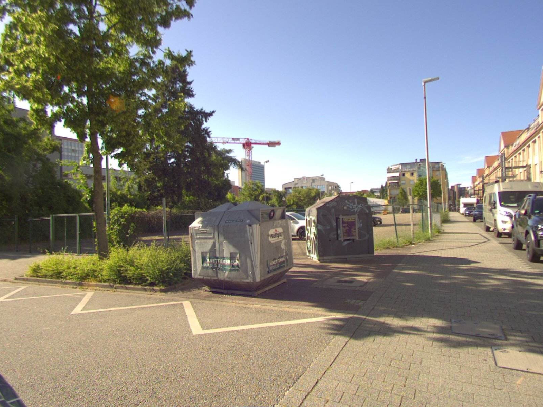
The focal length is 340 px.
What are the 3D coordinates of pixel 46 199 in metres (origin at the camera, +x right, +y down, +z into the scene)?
(-17.58, -0.27, 25.62)

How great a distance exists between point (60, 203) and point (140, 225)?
17.7 m

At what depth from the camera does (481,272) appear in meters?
7.46

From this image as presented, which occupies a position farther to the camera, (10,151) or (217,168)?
(217,168)

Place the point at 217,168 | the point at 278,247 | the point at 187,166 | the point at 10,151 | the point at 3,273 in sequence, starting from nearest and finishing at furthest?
1. the point at 278,247
2. the point at 3,273
3. the point at 10,151
4. the point at 187,166
5. the point at 217,168

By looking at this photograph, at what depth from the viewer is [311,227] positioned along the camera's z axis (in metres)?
9.98

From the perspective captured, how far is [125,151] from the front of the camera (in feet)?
25.5

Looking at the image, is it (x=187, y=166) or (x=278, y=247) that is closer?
(x=278, y=247)

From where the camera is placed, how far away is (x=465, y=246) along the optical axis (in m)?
12.2

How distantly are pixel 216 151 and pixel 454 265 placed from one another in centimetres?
5662

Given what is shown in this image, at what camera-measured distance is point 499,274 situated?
7.21 meters

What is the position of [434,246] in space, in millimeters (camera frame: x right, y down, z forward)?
(5698, 1480, 12213)

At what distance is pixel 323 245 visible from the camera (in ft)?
30.4

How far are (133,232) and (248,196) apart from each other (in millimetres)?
56348

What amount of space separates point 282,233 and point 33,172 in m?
27.9

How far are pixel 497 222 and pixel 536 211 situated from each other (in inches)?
268

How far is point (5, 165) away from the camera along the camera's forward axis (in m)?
23.0

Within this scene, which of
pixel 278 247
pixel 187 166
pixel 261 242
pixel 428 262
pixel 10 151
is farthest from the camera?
pixel 187 166

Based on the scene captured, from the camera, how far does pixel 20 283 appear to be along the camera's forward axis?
8.72m

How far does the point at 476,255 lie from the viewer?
32.6ft

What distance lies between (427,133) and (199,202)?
3023cm

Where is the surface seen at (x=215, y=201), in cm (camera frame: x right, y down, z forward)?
(-776, -20, 4648)

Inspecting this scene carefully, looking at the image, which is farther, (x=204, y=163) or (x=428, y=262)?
(x=204, y=163)
